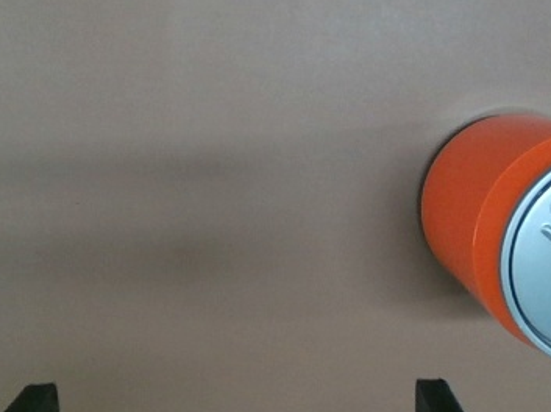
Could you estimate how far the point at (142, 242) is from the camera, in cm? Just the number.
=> 63.7
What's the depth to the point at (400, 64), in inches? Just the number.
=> 23.5
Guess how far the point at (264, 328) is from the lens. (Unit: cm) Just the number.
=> 65.6
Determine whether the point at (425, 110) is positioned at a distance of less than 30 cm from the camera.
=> No
